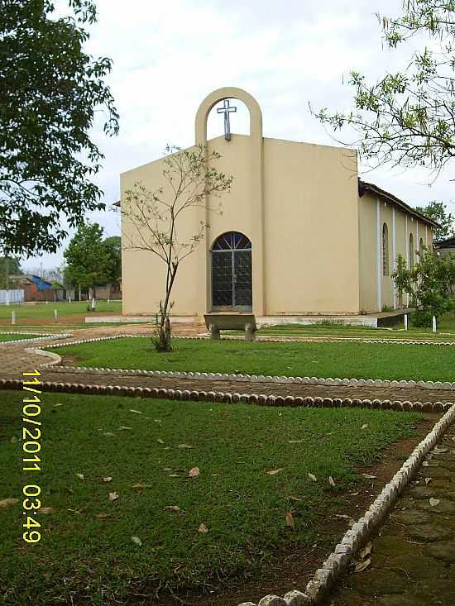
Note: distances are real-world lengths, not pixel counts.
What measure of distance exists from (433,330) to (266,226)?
7.52 metres

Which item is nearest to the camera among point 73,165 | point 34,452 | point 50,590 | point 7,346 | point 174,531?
point 50,590

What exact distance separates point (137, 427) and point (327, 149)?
18274mm

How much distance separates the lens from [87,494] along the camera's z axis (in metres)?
4.52

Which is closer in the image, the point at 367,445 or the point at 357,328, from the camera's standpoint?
the point at 367,445

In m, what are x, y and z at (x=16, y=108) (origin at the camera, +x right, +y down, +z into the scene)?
(-2.10, -1.93, 6.82)

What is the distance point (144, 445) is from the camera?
231 inches

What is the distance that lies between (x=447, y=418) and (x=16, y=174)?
5.07 meters

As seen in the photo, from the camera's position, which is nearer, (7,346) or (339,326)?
(7,346)

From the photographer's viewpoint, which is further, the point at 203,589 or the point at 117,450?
the point at 117,450

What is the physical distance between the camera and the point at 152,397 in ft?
27.2

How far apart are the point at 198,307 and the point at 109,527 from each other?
67.1ft

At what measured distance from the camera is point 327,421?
22.4 feet

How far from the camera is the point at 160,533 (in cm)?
389

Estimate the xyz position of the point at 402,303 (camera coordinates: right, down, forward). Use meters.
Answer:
(7.25, 0.03, 28.45)

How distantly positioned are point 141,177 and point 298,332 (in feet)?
35.2

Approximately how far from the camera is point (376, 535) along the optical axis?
4.05 m

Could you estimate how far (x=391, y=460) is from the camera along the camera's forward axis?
18.6ft

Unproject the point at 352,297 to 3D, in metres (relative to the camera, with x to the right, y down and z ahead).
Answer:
(4.10, -0.19, 22.61)

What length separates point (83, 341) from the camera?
50.7 feet

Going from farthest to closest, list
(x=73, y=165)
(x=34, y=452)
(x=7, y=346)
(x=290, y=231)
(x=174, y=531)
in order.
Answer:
(x=290, y=231)
(x=7, y=346)
(x=73, y=165)
(x=34, y=452)
(x=174, y=531)

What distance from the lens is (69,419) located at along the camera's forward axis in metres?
6.81

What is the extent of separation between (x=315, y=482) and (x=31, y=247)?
3992mm
